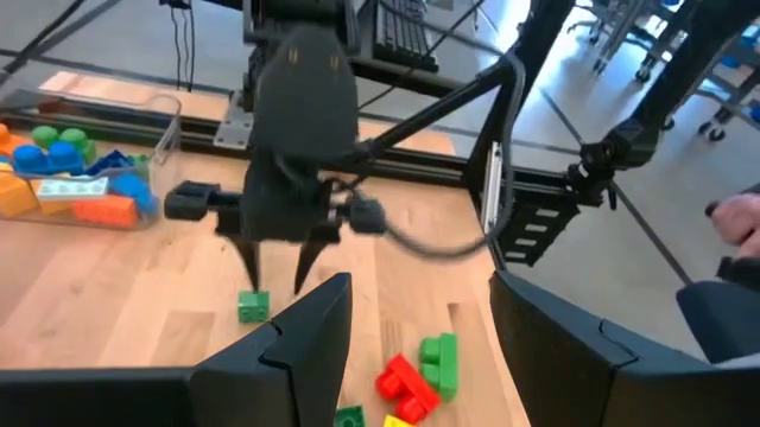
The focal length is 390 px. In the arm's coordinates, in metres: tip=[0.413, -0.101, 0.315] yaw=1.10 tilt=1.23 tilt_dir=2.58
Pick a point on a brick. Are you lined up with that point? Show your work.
Brick: pixel (252, 310)
Spot straight below the gripper: below the picture
Error right in the picture ≈ -0.087 m
Error up in the picture ≈ 0.184 m
Picture right, in the arm's axes = (cos(yaw), sin(yaw)) = (cos(1.10), sin(1.10)) = (0.454, 0.891)
Picture up, in the arm's axes = (-sin(yaw), cos(yaw)) = (-0.891, 0.454)
Move = error right * picture right + error up * picture up = -0.087 * (0.454, 0.891) + 0.184 * (-0.891, 0.454) = (-0.203, 0.006) m
Target = tip + move = (0.413, -0.101) + (-0.203, 0.006) = (0.210, -0.095) m
Length of the move = sqrt((-0.203)^2 + 0.006^2) = 0.203 m
Lined up (within 0.02 m)? 0.203 >= 0.02, so no
